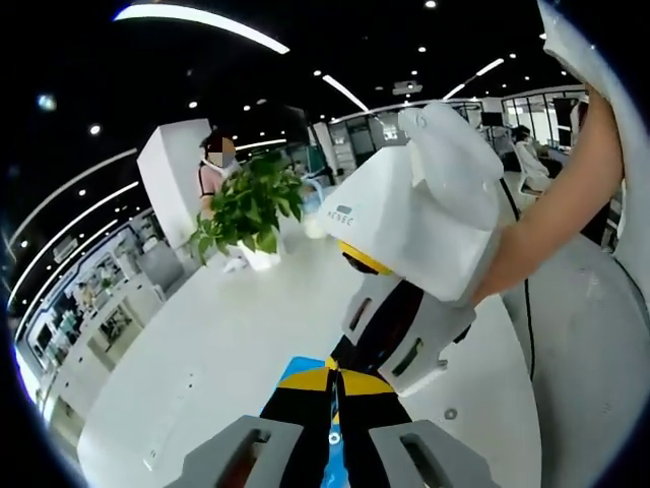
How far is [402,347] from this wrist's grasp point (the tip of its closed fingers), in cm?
3.6

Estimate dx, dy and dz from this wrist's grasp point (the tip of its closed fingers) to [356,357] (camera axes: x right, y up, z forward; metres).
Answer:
(0.010, -0.007, 0.026)

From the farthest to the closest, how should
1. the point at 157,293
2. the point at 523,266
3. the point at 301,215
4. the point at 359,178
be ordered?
the point at 157,293
the point at 301,215
the point at 523,266
the point at 359,178

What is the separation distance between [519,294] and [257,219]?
1.941 ft

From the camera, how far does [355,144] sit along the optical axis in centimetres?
537.5

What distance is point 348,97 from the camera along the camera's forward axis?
4245 mm

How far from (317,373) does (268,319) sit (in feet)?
1.277

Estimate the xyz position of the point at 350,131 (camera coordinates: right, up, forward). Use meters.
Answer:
(0.356, 3.741, 5.227)

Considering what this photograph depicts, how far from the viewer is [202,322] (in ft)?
1.695

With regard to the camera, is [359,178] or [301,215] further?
[301,215]

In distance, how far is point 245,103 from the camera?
9.784 feet

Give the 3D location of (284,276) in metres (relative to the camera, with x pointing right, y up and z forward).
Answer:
(-0.153, -0.033, 0.604)

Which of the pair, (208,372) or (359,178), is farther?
(208,372)

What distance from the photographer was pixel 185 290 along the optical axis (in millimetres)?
775

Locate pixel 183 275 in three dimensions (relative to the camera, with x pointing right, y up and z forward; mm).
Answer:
(-1739, -117, 1960)

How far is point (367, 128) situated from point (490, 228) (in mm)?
6365

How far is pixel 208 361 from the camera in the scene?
0.378 meters

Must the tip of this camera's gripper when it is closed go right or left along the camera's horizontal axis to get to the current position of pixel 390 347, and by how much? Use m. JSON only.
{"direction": "right", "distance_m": 0.030}

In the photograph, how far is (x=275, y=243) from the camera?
0.589 meters

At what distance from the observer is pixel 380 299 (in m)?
0.140

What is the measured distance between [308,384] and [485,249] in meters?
0.097

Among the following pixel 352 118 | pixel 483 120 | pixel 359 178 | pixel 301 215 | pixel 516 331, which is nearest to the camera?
pixel 359 178

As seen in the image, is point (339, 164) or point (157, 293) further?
point (339, 164)

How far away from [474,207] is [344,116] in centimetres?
647.4

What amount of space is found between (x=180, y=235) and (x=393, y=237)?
3357 millimetres

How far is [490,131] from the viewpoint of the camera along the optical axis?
3.347 meters

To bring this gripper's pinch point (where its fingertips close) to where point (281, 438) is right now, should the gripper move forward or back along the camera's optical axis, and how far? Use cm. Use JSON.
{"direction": "back", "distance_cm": 7.0}
